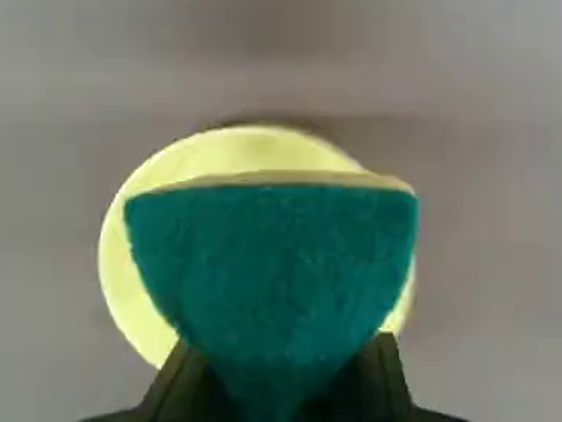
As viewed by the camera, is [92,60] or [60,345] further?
[60,345]

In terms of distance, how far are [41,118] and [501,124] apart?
0.633 ft

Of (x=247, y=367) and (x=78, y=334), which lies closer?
(x=247, y=367)

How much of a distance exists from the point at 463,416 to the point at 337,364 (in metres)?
0.210

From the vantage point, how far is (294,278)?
116 mm

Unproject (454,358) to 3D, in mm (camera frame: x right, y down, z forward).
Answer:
(85, 72, 287)

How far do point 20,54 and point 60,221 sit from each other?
0.075 m

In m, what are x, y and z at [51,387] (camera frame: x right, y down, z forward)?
(-0.116, 0.089, 0.314)

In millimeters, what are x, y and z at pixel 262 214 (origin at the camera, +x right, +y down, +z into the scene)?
(-3, 0, 115)

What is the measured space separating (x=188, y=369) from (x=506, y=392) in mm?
221

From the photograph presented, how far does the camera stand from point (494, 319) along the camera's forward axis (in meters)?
0.276

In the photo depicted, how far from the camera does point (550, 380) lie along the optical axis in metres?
0.288

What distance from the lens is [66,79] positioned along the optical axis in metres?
0.246

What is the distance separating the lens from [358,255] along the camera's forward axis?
0.116m

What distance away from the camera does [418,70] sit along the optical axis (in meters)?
0.231

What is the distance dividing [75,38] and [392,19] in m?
0.127

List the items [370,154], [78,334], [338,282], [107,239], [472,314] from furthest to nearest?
[78,334] > [472,314] > [370,154] > [107,239] > [338,282]

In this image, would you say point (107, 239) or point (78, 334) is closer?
point (107, 239)

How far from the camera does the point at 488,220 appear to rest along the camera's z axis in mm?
256

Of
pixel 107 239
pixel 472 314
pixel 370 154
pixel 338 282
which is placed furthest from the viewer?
pixel 472 314

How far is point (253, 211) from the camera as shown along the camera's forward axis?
0.379 feet

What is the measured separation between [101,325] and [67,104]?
0.110 m

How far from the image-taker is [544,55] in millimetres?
224
